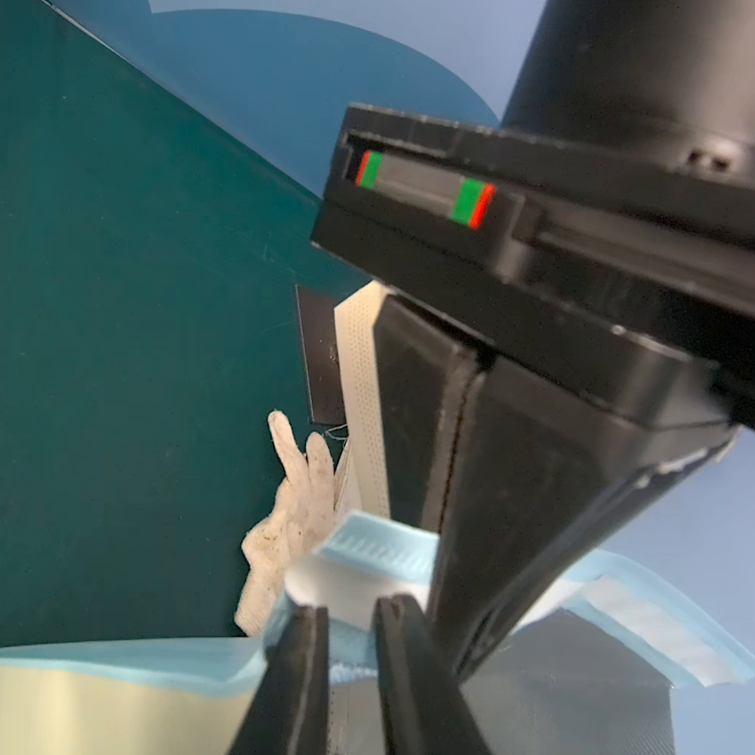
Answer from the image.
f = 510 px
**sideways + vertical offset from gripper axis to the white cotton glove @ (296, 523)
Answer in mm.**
43 to the left and 229 down

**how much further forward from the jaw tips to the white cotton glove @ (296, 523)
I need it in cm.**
26.4

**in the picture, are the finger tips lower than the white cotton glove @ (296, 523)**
yes

